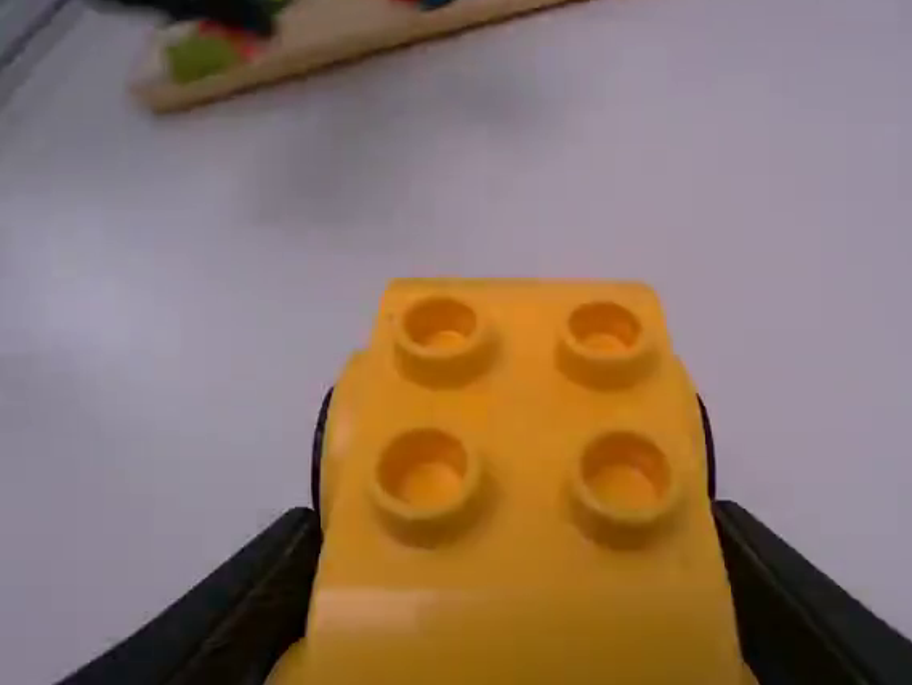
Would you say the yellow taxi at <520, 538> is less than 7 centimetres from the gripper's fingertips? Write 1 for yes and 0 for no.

1

